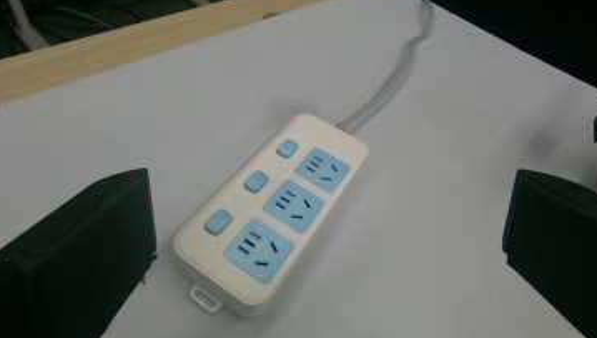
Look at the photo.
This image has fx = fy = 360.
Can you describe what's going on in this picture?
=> A power strip with three outlets and three switches lies on a plain white surface, with its cord running off toward the top. Two dark gripper fingers reach in from the left and right sides. A light wooden edge crosses the upper left, with darker areas beyond the surface.
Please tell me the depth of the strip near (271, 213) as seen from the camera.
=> about 24.8 cm
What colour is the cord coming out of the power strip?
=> Grey
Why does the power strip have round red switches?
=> Its switches are actually light blue and roughly rectangular, not round and red.
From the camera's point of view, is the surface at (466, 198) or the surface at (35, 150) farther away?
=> the surface at (466, 198)
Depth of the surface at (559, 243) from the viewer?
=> about 7.2 cm
